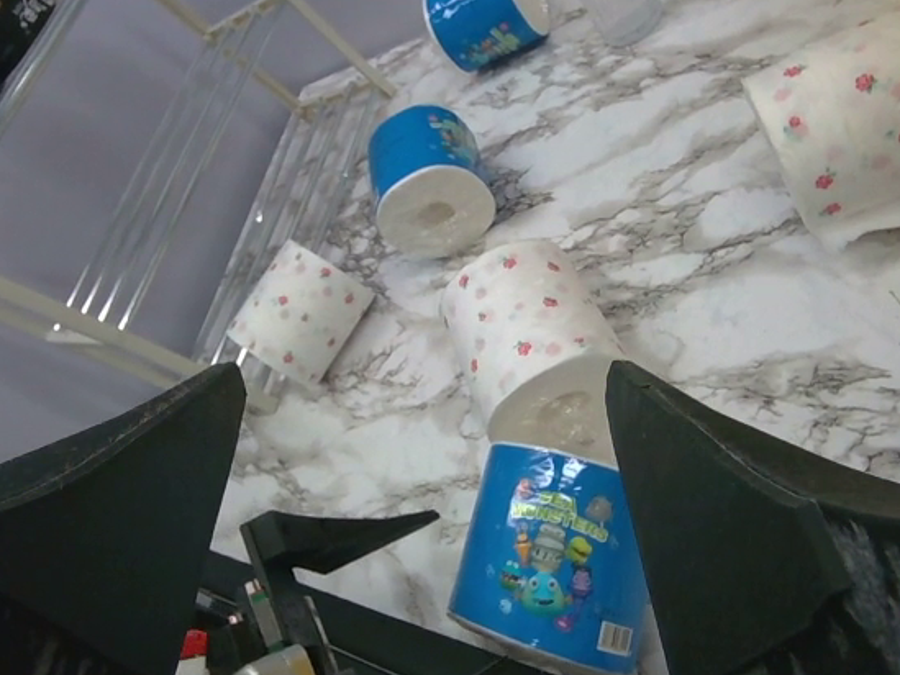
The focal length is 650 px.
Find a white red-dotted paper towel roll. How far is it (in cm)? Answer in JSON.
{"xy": [305, 305], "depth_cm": 62.2}
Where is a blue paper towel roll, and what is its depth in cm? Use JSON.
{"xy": [487, 2], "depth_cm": 66.6}
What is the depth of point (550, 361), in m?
0.397
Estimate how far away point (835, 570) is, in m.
0.062
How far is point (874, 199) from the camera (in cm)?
37.3
